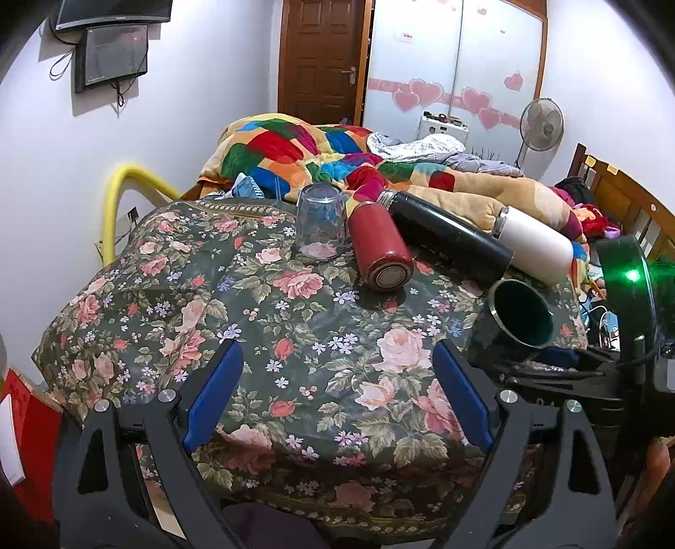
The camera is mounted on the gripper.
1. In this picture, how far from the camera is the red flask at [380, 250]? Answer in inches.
10.6in.
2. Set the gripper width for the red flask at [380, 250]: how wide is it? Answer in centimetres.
5.7cm.
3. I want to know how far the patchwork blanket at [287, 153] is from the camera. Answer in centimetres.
69.9cm.
